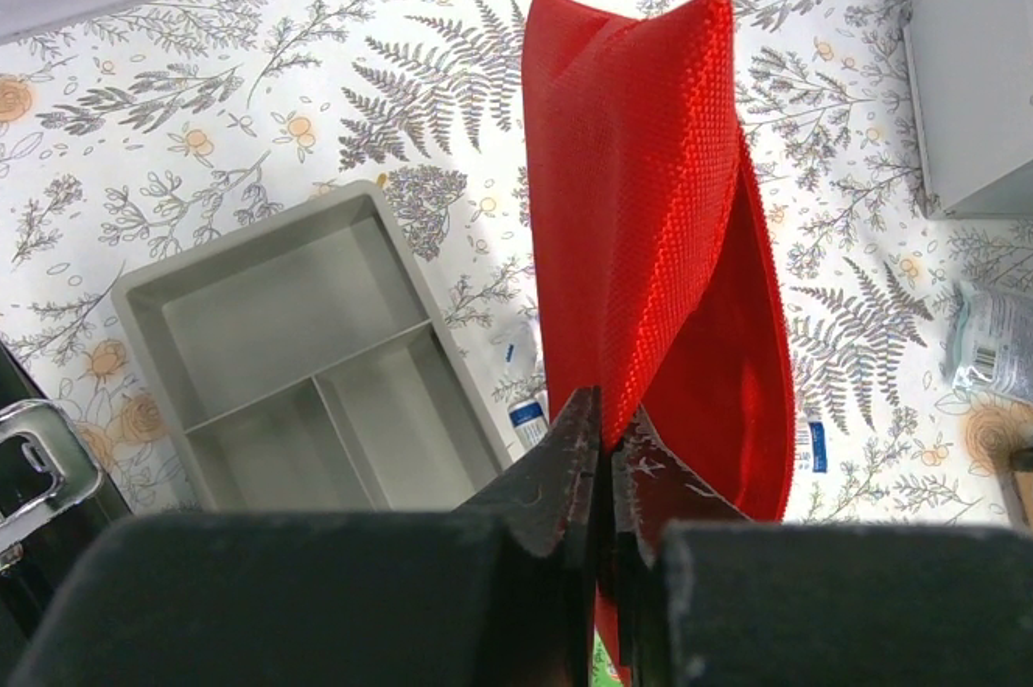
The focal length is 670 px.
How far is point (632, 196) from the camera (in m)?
0.108
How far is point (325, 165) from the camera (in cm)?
39.8
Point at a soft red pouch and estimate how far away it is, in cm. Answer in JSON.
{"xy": [658, 299], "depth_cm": 10.8}
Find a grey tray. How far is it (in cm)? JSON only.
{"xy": [311, 384], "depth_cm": 36.7}
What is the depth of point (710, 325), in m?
0.153
